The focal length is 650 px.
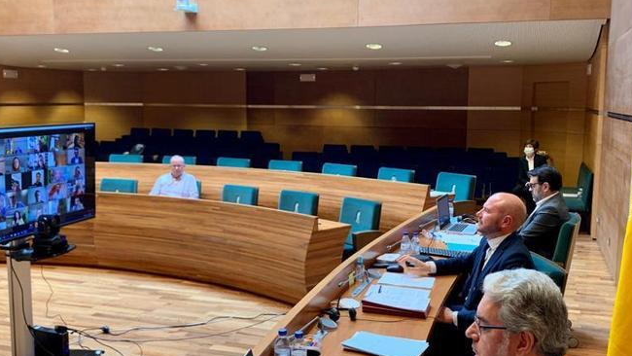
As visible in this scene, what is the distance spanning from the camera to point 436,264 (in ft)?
12.9

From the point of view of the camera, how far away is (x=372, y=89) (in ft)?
47.5

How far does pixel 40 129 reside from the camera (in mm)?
3953

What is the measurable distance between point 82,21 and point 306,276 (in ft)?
18.4

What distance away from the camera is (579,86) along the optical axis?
12.3 meters

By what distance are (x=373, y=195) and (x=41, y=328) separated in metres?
3.75

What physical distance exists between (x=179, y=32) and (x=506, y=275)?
25.0ft

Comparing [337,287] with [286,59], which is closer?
[337,287]

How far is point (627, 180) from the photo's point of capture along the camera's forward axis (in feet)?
17.2

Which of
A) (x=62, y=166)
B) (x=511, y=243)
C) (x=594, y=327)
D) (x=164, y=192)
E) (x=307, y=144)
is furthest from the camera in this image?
(x=307, y=144)

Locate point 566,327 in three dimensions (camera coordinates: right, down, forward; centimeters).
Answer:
(68, 41, 174)

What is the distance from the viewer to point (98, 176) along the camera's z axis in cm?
886

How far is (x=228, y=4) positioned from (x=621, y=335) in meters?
7.01

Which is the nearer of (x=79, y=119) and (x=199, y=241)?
(x=199, y=241)

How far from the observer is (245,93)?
15518 millimetres

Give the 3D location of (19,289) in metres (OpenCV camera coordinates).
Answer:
(-1.82, 0.69, 3.98)

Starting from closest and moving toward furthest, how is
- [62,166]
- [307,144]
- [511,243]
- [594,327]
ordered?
[511,243] < [62,166] < [594,327] < [307,144]

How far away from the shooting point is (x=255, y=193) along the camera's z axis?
23.7 ft

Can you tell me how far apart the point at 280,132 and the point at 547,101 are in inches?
238

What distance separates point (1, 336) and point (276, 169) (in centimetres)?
415

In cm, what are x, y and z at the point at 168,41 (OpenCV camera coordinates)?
(-217, -201, 959)

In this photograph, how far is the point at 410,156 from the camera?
1147 centimetres

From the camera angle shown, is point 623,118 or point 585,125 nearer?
point 623,118
